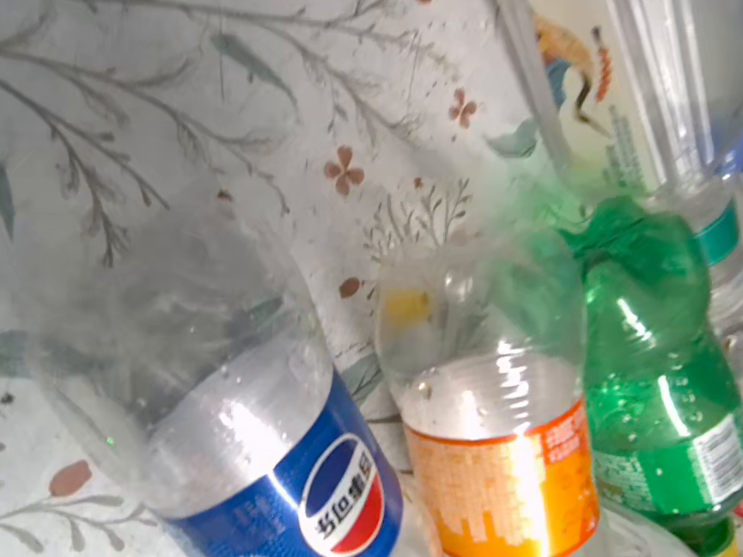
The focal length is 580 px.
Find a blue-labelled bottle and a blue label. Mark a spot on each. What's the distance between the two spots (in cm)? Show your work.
Blue-labelled bottle: at (282, 467), depth ~ 12.6 cm
Blue label: at (293, 546), depth ~ 13.1 cm
Offset across the image ~ 1.8 cm
Depth offset = 13.1 - 12.6 = 0.5 cm
Total distance = sqrt(offset across the image**2 + depth offset**2) = sqrt(1.8**2 + 0.5**2) = 1.9 cm
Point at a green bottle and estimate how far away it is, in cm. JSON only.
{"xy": [671, 445], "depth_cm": 20.1}
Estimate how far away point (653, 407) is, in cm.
19.7
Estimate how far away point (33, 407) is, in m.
0.153
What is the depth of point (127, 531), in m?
0.168
